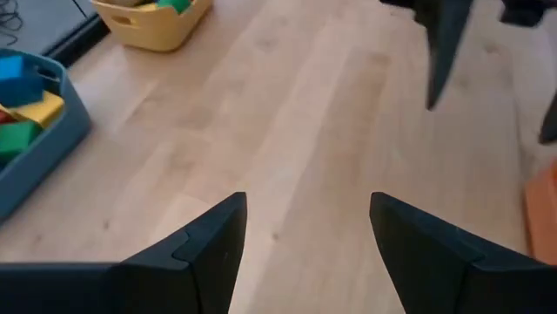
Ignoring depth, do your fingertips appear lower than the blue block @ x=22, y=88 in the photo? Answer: yes
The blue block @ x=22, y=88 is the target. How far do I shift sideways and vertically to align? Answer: 0.23 m left; 0.03 m up
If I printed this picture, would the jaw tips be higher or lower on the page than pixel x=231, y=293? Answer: higher
